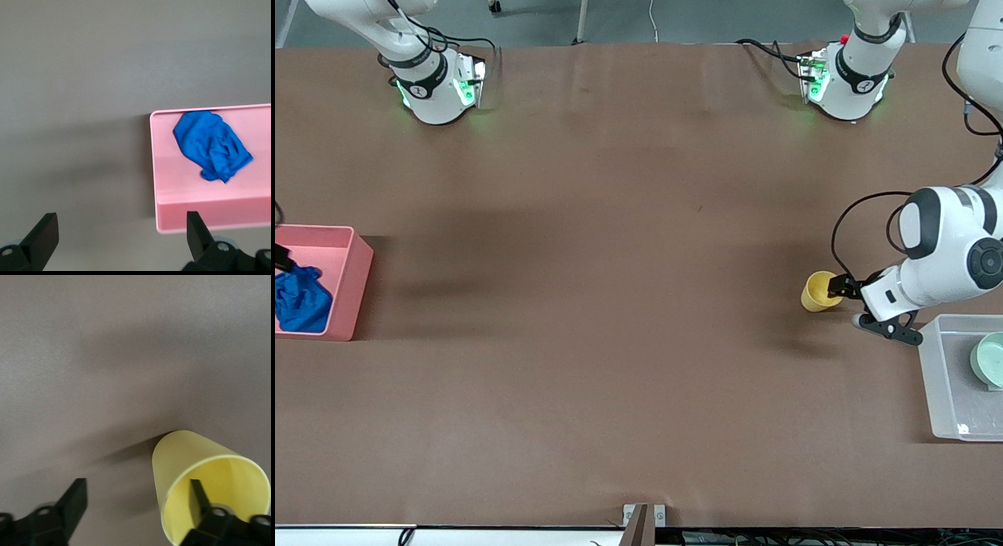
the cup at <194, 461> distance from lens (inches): 5.2
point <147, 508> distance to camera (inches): 8.8
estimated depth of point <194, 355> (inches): 7.6
